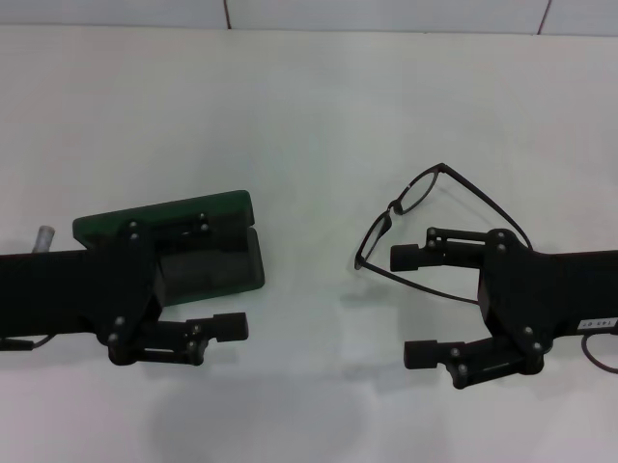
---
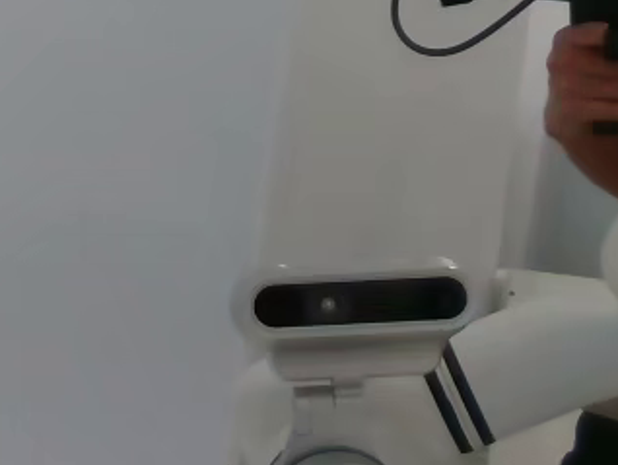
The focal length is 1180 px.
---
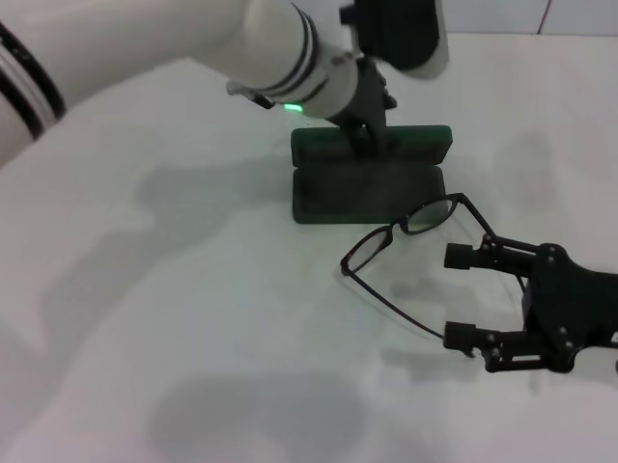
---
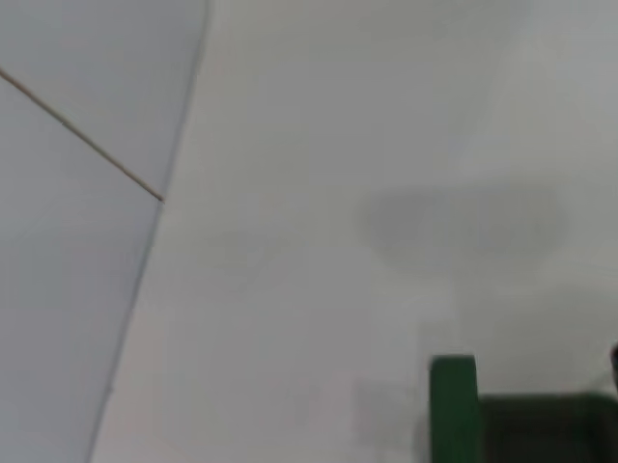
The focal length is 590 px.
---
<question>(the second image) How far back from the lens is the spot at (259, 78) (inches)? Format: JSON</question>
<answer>{"value_in": 35.6}</answer>
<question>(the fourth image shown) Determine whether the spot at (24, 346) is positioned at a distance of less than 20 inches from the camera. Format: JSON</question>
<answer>{"value": true}</answer>
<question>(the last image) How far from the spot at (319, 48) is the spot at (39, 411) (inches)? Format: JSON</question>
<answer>{"value_in": 11.9}</answer>
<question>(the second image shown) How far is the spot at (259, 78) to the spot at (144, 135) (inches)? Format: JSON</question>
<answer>{"value_in": 3.8}</answer>
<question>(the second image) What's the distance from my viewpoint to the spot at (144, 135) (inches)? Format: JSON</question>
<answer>{"value_in": 35.5}</answer>
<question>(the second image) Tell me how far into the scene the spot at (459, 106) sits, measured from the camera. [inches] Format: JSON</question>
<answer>{"value_in": 70.6}</answer>
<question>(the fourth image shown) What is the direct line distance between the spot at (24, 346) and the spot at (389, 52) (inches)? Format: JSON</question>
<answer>{"value_in": 11.5}</answer>
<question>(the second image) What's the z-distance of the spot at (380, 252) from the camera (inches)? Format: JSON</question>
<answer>{"value_in": 69.5}</answer>
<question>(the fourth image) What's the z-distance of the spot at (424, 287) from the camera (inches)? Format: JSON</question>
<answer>{"value_in": 12.5}</answer>
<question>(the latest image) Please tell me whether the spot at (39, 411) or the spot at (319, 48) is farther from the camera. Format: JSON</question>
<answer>{"value": "spot at (319, 48)"}</answer>
